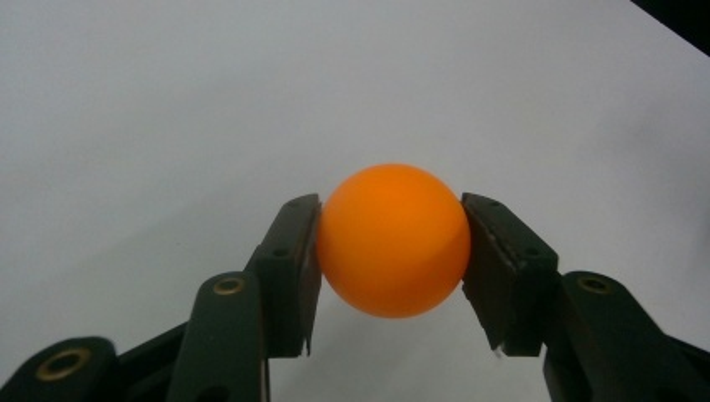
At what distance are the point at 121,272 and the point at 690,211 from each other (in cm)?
34.9

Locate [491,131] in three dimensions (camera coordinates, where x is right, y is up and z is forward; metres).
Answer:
(0.091, 0.047, 0.243)

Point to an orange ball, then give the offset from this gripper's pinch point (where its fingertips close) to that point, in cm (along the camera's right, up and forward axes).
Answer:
[391, 240], offset (-0.2, -0.1, -3.7)

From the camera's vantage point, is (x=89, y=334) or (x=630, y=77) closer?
(x=89, y=334)

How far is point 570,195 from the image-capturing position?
233 millimetres

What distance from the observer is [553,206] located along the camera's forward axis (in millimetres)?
225

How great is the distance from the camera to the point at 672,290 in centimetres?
21.7

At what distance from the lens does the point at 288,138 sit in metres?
0.204

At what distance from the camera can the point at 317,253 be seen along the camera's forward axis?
8.9 centimetres

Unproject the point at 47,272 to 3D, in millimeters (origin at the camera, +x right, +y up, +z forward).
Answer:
(-126, -29, 147)

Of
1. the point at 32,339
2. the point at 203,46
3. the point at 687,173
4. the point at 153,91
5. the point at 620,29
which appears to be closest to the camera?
the point at 32,339

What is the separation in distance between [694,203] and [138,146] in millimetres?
359

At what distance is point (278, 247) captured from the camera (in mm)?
74

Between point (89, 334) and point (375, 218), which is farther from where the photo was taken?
point (89, 334)

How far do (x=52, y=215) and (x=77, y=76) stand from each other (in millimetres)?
80

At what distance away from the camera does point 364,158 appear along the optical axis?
0.209m

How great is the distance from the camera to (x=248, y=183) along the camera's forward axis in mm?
186

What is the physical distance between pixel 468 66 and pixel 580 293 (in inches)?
9.48
